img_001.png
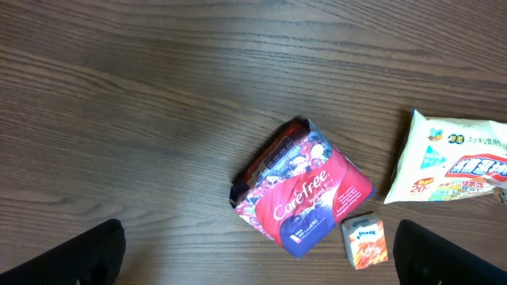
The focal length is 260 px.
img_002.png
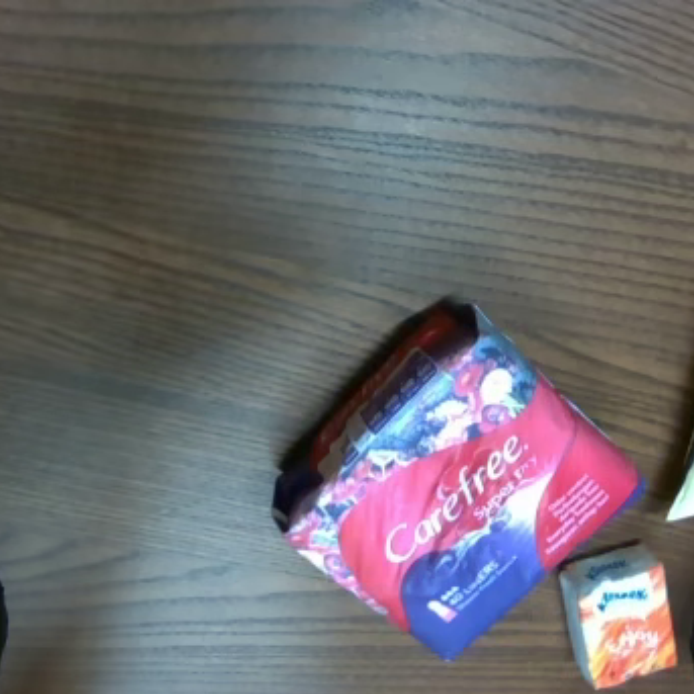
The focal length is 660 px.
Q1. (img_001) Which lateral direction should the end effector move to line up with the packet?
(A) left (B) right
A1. B

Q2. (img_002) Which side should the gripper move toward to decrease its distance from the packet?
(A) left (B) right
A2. B

